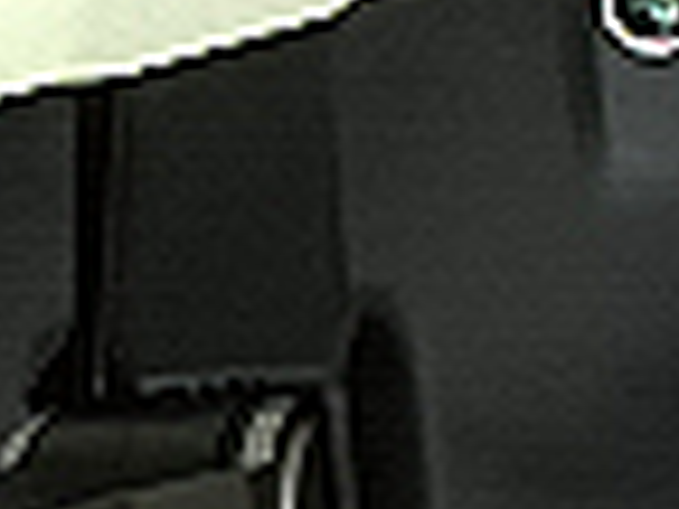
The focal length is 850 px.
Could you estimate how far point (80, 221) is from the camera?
1.889 ft

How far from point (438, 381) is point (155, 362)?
198 millimetres

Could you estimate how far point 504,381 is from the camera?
461mm

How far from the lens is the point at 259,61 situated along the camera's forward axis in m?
0.596

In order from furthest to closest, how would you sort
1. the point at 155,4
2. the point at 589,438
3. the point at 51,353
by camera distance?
the point at 155,4
the point at 51,353
the point at 589,438

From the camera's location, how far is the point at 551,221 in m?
0.471

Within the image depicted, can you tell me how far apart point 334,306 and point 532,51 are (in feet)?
0.585

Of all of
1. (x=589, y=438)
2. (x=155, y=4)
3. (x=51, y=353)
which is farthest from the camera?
(x=155, y=4)

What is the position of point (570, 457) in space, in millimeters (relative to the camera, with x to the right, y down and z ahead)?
(111, 100, 451)

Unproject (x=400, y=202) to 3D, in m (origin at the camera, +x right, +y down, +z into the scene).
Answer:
(0.032, -0.029, 0.488)

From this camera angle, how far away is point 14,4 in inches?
37.09

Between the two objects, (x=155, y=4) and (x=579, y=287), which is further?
(x=155, y=4)

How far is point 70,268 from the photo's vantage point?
1.855 ft

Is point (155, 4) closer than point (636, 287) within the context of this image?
No

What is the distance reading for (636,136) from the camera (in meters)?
0.468

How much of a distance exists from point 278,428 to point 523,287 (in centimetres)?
15.1

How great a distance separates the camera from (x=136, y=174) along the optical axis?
0.609 m

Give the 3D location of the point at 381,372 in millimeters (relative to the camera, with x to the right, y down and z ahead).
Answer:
(21, 63, 472)

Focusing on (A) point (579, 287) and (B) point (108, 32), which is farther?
(B) point (108, 32)

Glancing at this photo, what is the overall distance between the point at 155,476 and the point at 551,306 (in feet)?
0.717

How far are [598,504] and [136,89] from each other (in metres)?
0.413

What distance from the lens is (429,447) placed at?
1.515ft

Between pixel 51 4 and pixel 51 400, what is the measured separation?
0.546 meters
